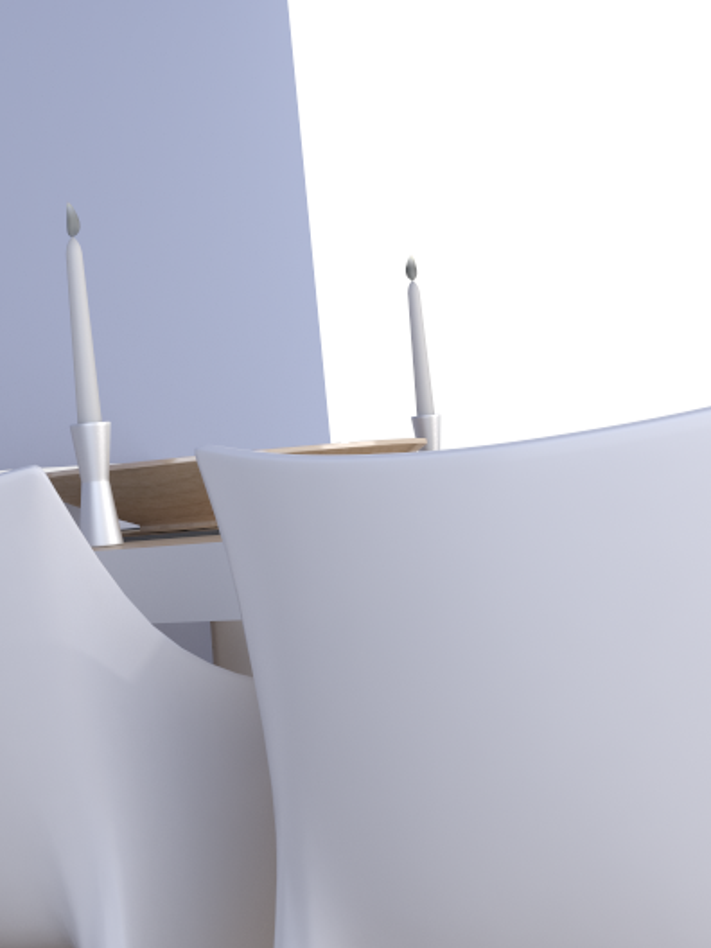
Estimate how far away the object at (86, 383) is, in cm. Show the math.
Endpoints: (66, 207), (106, 547)
True span ≈ 34.3 cm
Apparent span = √((106 − 66)² + (547 − 207)²) = 342 px
Focal length ≈ 1590 px
Depth = focal length × true span ÷ apparent span = 1590 × 34.3 ÷ 342 = 159.5 cm
